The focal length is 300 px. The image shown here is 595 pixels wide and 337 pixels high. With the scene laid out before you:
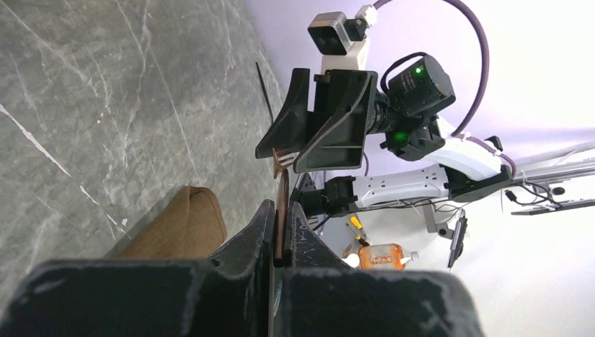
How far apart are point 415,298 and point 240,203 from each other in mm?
540

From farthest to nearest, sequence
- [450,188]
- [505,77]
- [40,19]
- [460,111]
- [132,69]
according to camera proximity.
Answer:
[460,111]
[505,77]
[450,188]
[132,69]
[40,19]

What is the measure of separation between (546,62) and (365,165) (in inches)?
20.47

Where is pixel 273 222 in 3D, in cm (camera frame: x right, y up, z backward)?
(-0.9, -1.9, -11.1)

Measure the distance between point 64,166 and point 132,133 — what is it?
95 mm

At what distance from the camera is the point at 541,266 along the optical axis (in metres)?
1.070

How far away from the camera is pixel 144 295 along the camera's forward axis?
3.2 centimetres

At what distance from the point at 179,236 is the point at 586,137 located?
0.992 metres

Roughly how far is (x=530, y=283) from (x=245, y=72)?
4.166 ft

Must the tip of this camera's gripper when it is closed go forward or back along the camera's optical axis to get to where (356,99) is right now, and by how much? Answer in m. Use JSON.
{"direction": "forward", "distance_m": 0.146}

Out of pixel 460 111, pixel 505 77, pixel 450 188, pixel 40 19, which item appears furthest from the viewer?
pixel 460 111

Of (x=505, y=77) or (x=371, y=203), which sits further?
(x=505, y=77)

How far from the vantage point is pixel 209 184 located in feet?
1.625

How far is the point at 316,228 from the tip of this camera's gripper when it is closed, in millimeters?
660

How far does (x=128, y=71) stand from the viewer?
0.404 m

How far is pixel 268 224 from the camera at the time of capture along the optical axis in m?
0.108

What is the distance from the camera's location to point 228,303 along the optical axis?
0.046m

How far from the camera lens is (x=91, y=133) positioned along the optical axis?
0.343 meters

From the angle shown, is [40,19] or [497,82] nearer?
[40,19]

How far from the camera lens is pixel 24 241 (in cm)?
26.9

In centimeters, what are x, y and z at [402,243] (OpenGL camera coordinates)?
(40.6, -28.2, -116.0)

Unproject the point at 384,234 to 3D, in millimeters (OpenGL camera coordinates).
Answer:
(352, -257, -1209)

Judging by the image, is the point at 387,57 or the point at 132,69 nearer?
the point at 132,69

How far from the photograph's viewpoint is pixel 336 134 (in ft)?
1.016

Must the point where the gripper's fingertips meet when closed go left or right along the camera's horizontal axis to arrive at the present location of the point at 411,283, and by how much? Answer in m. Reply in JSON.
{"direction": "right", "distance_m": 0.018}

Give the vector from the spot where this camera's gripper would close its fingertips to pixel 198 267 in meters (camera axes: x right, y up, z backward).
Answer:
(-0.005, 0.006, 0.115)

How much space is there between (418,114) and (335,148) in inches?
5.68
